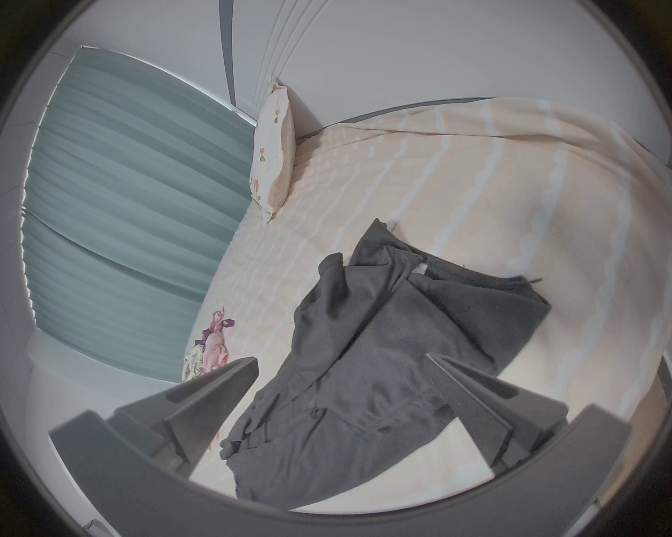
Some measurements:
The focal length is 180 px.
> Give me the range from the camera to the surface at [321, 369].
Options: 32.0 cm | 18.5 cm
18.5 cm
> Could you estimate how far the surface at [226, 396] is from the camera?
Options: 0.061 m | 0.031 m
0.061 m
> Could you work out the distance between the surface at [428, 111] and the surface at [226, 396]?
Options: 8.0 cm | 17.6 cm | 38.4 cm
38.4 cm
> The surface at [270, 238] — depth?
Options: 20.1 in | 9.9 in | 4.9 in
20.1 in
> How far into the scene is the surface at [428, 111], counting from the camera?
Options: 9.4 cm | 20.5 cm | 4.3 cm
20.5 cm
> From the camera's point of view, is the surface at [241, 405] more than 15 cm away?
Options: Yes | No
Yes
